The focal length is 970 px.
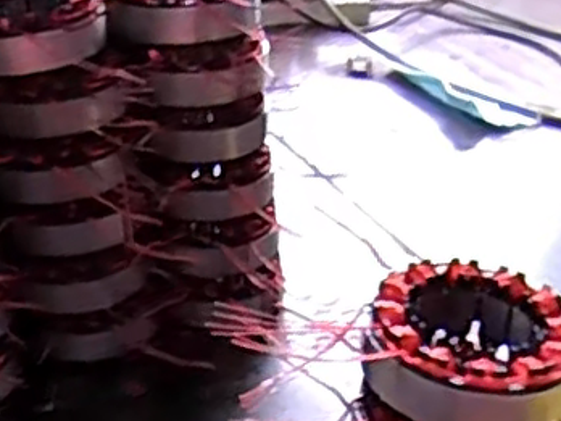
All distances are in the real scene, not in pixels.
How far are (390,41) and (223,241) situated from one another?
0.626 meters

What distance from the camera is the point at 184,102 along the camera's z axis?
56.3 centimetres

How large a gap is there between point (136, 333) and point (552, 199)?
423 mm

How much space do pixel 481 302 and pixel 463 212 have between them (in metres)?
0.437

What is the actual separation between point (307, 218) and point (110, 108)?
0.929 feet

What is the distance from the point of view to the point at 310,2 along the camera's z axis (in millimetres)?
1110

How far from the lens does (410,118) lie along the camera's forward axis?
97.4cm

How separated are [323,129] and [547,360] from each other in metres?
0.590

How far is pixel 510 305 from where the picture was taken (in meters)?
0.428

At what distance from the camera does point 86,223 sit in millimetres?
549

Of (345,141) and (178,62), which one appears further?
(345,141)

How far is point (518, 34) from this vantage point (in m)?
1.168

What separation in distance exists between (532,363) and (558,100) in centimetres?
68.2

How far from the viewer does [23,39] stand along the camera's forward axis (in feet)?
1.649

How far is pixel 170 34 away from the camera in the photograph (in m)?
0.540

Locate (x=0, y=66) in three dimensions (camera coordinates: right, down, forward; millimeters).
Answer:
(-147, -76, 503)

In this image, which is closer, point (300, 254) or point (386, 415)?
point (386, 415)

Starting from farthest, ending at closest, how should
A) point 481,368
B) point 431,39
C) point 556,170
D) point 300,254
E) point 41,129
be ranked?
point 431,39 → point 556,170 → point 300,254 → point 41,129 → point 481,368

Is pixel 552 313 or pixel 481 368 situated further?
pixel 552 313

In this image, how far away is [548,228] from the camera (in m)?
0.824

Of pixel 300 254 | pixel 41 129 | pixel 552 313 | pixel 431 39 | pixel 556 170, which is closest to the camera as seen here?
pixel 552 313

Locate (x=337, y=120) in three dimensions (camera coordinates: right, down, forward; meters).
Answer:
(0.056, -0.090, 0.970)

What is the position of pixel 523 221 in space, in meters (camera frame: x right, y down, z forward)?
(0.206, 0.010, 0.842)
